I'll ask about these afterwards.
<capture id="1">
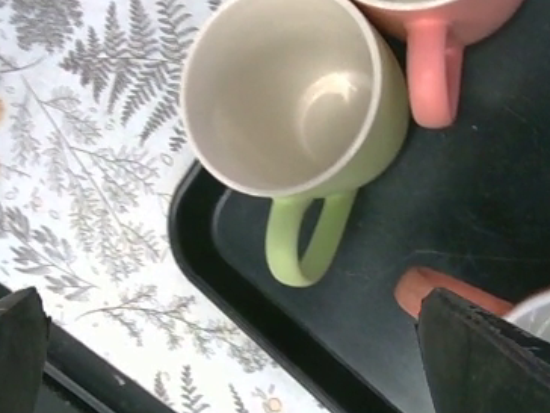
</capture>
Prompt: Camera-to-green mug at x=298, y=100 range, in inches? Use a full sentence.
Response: The z-distance from the camera to the green mug at x=298, y=100 is 13.4 in.

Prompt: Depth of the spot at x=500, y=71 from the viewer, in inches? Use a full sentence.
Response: The image puts the spot at x=500, y=71 at a depth of 12.4 in.

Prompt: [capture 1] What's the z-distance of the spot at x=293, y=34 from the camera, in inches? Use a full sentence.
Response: The spot at x=293, y=34 appears at a camera distance of 11.3 in.

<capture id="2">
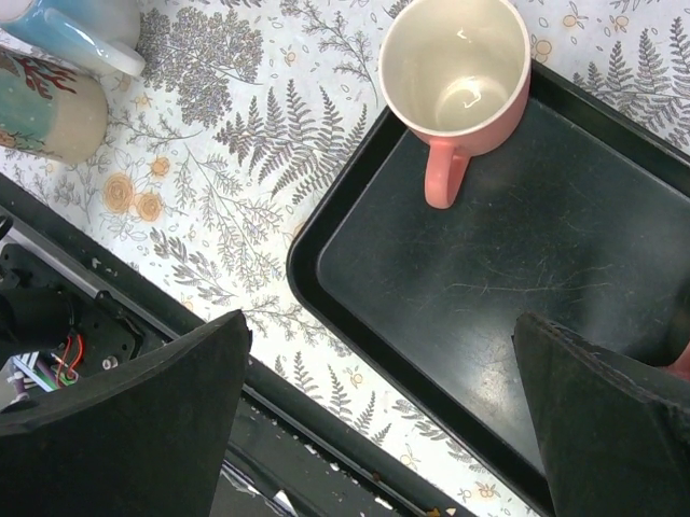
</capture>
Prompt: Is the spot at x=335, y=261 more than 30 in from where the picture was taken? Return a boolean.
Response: False

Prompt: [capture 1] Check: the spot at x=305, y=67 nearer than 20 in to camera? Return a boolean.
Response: True

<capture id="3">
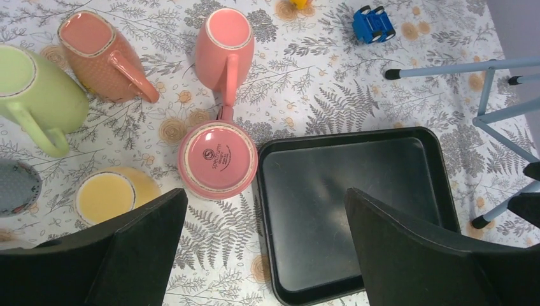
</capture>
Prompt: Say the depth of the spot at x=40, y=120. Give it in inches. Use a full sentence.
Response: The range from the camera to the spot at x=40, y=120 is 11.8 in.

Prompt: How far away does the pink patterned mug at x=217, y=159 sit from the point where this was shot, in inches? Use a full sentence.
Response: The camera sees the pink patterned mug at x=217, y=159 at a depth of 11.5 in.

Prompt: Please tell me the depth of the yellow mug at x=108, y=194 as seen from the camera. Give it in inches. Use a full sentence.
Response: From the look of it, the yellow mug at x=108, y=194 is 10.5 in from the camera.

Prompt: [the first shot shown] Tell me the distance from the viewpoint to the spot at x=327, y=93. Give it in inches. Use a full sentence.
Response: In camera coordinates, the spot at x=327, y=93 has a depth of 13.4 in.

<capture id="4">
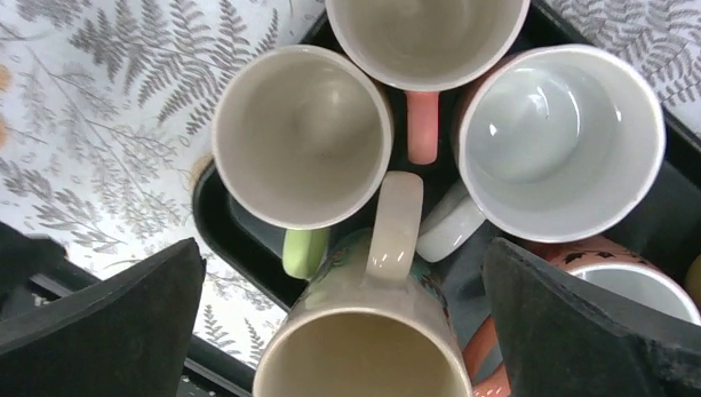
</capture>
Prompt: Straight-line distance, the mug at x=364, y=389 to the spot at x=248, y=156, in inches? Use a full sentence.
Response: As the crow flies, the mug at x=364, y=389 to the spot at x=248, y=156 is 5.3 in.

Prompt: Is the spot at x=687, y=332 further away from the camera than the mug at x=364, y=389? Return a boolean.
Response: False

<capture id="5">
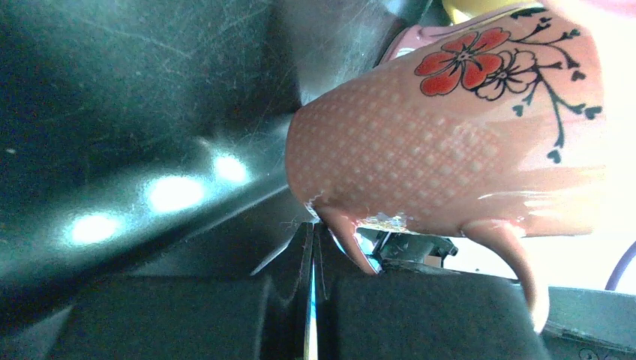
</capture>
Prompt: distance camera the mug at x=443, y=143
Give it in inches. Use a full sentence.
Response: The camera sees the mug at x=443, y=143 at a depth of 3.6 in.

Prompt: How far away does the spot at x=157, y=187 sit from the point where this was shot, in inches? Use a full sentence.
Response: The z-distance from the camera to the spot at x=157, y=187 is 3.6 in.

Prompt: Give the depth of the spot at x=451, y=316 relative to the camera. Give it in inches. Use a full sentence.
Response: In camera coordinates, the spot at x=451, y=316 has a depth of 1.2 in.

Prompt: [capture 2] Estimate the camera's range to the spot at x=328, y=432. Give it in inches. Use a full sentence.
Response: The distance between the camera and the spot at x=328, y=432 comes out to 15.4 in.

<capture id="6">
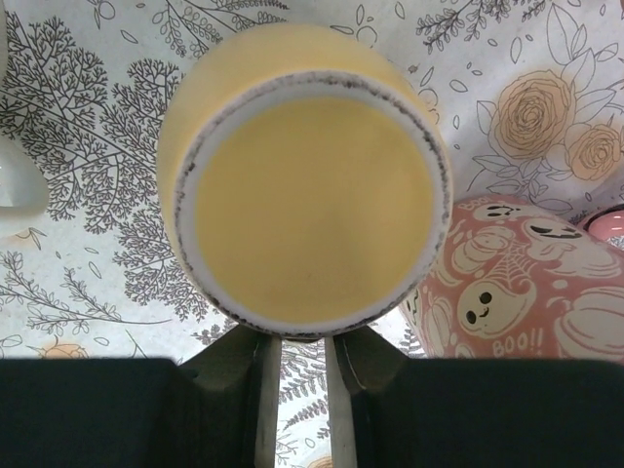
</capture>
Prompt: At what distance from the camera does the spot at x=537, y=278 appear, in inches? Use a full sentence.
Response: Measured from the camera, the spot at x=537, y=278 is 5.3 in away.

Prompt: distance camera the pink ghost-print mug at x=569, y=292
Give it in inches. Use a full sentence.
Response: The distance between the camera and the pink ghost-print mug at x=569, y=292 comes out to 4.9 in.

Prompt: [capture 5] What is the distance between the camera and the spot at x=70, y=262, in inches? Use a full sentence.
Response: Looking through the camera, the spot at x=70, y=262 is about 3.1 in away.

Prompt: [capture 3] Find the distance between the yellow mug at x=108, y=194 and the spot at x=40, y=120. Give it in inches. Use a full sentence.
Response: Measured point to point, the yellow mug at x=108, y=194 and the spot at x=40, y=120 are 5.0 in apart.

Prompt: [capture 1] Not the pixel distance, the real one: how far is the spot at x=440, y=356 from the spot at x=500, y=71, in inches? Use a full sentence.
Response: A string stretched from the spot at x=440, y=356 to the spot at x=500, y=71 would measure 8.5 in.

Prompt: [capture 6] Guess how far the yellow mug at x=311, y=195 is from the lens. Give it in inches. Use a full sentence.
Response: The yellow mug at x=311, y=195 lies at roughly 3.6 in from the camera.

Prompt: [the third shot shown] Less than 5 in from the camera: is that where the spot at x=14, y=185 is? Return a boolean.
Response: False

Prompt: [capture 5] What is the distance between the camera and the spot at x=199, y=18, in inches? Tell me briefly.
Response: The spot at x=199, y=18 sits 2.9 in from the camera.

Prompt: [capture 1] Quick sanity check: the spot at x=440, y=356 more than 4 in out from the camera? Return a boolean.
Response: True

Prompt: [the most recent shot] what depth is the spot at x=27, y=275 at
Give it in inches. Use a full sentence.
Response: The distance between the lens and the spot at x=27, y=275 is 7.3 in.

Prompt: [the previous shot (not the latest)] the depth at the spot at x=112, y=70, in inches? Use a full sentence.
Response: Seen from the camera, the spot at x=112, y=70 lies at a depth of 2.4 in.

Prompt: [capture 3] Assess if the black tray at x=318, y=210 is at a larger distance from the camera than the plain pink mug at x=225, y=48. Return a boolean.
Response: True

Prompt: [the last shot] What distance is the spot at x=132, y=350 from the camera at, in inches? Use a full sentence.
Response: Relative to the camera, the spot at x=132, y=350 sits at a depth of 8.2 in.

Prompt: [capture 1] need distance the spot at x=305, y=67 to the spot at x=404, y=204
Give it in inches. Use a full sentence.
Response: The 3D distance between the spot at x=305, y=67 and the spot at x=404, y=204 comes to 3.3 in.

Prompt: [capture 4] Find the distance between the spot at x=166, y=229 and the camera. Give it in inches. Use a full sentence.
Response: The distance between the camera and the spot at x=166, y=229 comes out to 13.8 in.

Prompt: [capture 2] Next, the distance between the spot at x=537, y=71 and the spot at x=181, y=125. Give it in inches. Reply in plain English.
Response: Straight-line distance, the spot at x=537, y=71 to the spot at x=181, y=125: 12.3 in.

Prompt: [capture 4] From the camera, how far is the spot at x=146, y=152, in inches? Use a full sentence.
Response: Along the camera's viewing axis, the spot at x=146, y=152 is 13.4 in out.

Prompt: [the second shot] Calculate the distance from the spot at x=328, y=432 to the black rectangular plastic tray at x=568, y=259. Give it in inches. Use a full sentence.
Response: The direct distance between the spot at x=328, y=432 and the black rectangular plastic tray at x=568, y=259 works out to 9.3 in.

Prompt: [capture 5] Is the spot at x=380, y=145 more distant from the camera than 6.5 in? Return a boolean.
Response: False

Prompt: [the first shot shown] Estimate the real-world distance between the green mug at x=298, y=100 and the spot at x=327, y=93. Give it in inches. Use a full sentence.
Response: The real-world distance between the green mug at x=298, y=100 and the spot at x=327, y=93 is approximately 0.6 in.

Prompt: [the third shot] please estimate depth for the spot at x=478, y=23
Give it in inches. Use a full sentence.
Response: The z-distance from the camera to the spot at x=478, y=23 is 23.9 in.

